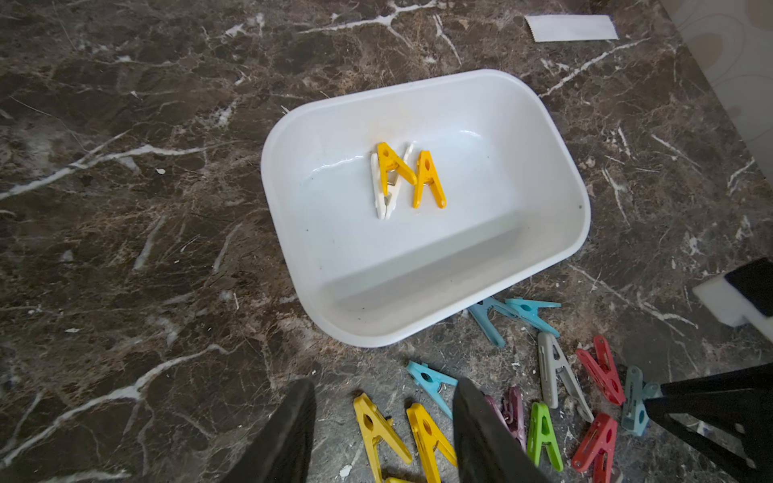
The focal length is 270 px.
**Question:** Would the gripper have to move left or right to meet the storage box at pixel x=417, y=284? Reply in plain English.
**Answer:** To bring the tool in line with the storage box at pixel x=417, y=284, nudge it right.

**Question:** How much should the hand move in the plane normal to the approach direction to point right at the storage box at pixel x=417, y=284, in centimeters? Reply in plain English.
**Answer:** Aligning the claw with the storage box at pixel x=417, y=284 in the gripper's frame takes 3.1 cm right and 5.3 cm down.

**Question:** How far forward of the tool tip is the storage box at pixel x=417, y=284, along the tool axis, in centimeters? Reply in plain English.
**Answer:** The gripper's remaining advance to be level with the storage box at pixel x=417, y=284 is 13.6 cm.

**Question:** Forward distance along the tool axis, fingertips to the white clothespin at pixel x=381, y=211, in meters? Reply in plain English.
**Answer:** The remaining forward travel before the fingers are even with the white clothespin at pixel x=381, y=211 is 0.165 m.

